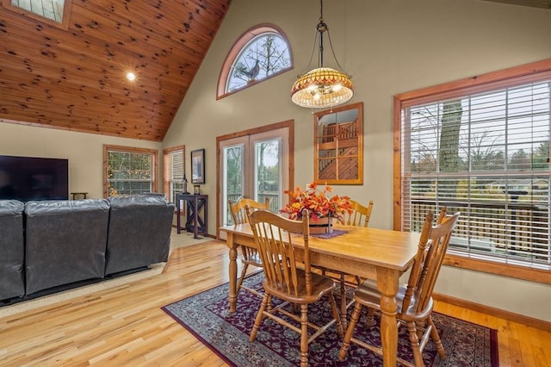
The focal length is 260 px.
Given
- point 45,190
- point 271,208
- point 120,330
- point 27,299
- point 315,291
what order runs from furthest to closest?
1. point 45,190
2. point 271,208
3. point 27,299
4. point 120,330
5. point 315,291

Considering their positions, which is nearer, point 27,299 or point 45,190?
point 27,299

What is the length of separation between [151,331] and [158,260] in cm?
144

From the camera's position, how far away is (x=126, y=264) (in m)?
3.03

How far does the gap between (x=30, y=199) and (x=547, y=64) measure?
7.27 metres

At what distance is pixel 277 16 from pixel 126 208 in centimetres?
343

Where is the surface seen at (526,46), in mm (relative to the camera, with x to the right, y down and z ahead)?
(2013, -1101, 2066)

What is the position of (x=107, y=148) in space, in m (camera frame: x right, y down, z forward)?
(-3.82, -0.79, 5.85)

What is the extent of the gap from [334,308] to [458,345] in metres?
0.89

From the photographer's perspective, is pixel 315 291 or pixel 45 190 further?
pixel 45 190

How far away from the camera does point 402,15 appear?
2.68 metres

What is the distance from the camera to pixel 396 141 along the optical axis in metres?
2.71

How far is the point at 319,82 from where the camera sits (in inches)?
80.3

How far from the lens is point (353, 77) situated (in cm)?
307

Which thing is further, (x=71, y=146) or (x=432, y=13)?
(x=71, y=146)

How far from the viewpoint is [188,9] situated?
14.3 ft

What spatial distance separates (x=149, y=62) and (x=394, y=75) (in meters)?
4.33

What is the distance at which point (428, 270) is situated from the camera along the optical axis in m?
1.40

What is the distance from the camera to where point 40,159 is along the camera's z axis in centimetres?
485

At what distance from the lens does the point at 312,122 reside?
3424 mm

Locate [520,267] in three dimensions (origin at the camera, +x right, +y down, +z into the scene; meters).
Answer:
(2.00, 0.68, 2.10)

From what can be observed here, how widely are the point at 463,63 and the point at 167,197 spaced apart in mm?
6392

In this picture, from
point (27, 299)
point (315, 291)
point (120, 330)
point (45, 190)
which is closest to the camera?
point (315, 291)
